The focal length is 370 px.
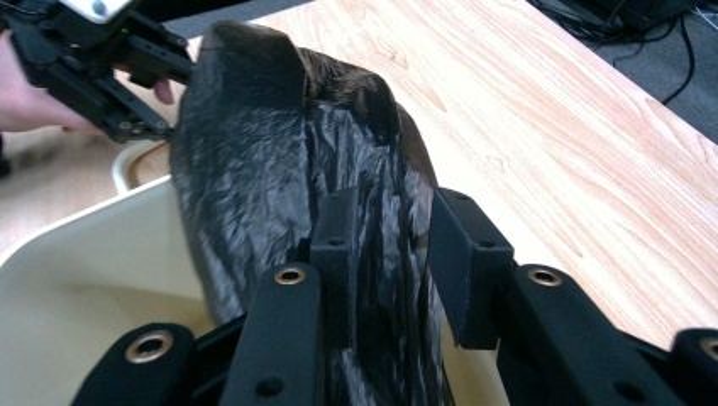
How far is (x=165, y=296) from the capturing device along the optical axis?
0.21m

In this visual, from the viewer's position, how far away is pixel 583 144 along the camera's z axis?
33.9cm

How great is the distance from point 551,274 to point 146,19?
315mm

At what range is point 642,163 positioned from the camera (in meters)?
0.33

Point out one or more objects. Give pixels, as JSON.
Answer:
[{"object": "bag", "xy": [271, 153]}]

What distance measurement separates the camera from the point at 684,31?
1.37 metres

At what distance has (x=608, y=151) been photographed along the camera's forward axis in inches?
13.18

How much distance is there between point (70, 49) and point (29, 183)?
174mm

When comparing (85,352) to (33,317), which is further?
(85,352)

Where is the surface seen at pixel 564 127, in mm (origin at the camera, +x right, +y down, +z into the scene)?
(197, -72, 349)

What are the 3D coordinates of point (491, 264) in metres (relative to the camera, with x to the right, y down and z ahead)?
(0.027, 0.013, 0.075)

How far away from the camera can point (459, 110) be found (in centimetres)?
36.2

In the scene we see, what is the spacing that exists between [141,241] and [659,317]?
0.33 metres

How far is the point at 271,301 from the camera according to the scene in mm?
63

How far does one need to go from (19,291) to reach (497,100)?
378 millimetres

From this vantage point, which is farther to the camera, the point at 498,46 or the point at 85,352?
the point at 498,46

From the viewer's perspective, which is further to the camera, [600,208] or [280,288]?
[600,208]

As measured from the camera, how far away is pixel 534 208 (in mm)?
305
